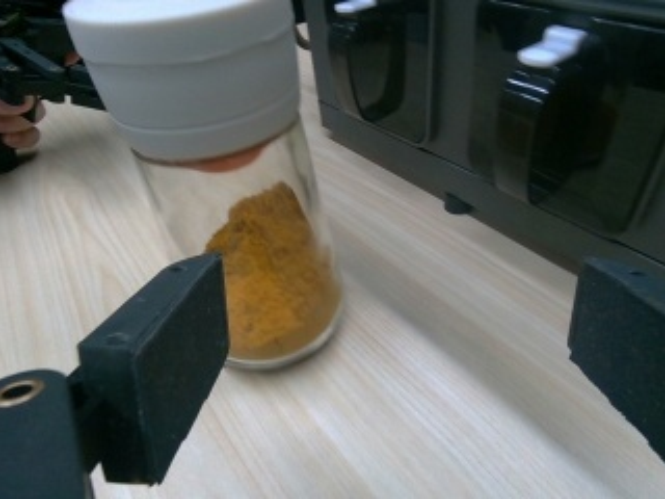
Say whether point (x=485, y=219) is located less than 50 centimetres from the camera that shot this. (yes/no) Yes
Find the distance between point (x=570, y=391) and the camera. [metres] 0.169
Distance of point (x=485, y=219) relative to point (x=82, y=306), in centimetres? 20.8
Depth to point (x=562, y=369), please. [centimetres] 17.7
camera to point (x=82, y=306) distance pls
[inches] 8.9
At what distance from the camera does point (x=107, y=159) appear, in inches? 13.4
